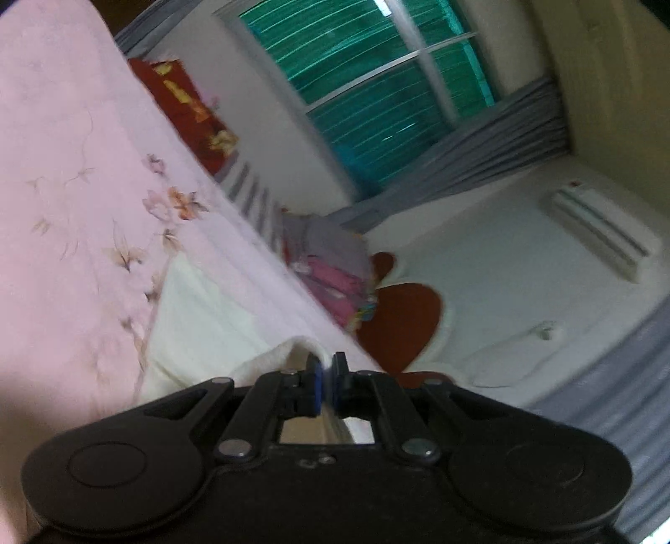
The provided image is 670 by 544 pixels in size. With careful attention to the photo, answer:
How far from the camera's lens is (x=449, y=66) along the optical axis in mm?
1601

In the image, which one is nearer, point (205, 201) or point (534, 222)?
point (205, 201)

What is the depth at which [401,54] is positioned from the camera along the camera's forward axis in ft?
5.095

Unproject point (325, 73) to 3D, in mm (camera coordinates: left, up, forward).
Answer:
(33, 1290, 1583)

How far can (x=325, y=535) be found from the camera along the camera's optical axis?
0.125 ft

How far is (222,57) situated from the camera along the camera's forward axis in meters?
1.358

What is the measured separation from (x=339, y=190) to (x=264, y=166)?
20.69 inches

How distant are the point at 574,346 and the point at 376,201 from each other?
4.909 feet

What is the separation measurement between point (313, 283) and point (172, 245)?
1209 mm

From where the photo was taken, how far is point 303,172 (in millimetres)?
1889

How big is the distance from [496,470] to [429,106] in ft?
7.340

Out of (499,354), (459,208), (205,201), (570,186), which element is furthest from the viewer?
(459,208)

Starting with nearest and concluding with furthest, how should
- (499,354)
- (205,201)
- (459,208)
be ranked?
(205,201) < (499,354) < (459,208)

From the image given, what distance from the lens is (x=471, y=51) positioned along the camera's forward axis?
1.525 metres

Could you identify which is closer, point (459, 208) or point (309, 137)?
point (309, 137)

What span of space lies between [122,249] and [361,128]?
1.919 meters

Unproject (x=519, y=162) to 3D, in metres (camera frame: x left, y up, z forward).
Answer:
(-1.430, 0.940, 1.939)

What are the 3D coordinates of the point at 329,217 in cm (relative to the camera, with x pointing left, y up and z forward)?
(1.5, 45.9, 208.0)

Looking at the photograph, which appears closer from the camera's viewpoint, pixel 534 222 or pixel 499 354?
pixel 499 354

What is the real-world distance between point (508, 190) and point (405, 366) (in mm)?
1590

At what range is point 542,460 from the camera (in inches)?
1.88

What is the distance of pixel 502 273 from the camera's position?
1634 millimetres

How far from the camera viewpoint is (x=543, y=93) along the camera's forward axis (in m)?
1.537
